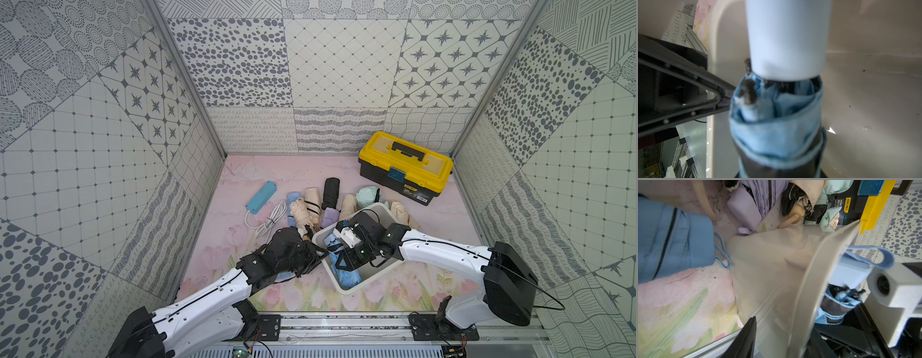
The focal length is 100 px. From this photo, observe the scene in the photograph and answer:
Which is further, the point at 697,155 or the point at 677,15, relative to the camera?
the point at 697,155

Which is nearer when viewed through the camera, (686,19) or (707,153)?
(707,153)

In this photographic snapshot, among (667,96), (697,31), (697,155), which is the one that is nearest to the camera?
(667,96)

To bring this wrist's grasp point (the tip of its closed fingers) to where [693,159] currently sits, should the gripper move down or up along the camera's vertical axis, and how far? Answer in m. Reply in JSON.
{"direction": "down", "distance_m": 0.298}

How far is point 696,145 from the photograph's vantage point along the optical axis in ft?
1.559

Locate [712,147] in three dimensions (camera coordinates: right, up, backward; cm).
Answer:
(-6.2, -5.3, -9.3)

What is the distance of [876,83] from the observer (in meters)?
0.132

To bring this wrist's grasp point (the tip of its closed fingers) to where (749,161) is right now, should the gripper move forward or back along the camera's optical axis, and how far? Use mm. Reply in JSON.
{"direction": "back", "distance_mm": 43}

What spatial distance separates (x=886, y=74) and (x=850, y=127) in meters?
0.082

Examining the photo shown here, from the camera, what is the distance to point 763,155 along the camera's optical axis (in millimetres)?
52

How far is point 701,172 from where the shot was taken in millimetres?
470

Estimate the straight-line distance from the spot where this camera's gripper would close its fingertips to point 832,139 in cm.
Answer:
12.0

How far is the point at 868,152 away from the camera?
143mm

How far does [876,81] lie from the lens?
0.132m

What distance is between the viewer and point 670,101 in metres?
0.104

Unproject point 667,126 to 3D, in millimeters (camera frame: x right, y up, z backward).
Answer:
(-73, -24, -65)

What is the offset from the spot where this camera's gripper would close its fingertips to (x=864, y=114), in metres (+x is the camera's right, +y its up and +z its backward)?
(0.122, 0.014, -0.047)

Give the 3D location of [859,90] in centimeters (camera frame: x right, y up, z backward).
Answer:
(11.6, -0.4, -14.2)

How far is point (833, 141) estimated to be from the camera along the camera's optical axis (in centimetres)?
16.7

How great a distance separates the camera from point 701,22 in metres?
0.382

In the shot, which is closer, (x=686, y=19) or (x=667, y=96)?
(x=667, y=96)

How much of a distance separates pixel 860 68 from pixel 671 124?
8.05 inches

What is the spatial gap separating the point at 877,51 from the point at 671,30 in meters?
0.683

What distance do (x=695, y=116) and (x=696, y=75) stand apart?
0.028m

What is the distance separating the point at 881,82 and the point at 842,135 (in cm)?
8.8

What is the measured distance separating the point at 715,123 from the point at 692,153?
2.098 ft

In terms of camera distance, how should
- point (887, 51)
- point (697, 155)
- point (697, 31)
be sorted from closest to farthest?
point (887, 51) → point (697, 31) → point (697, 155)
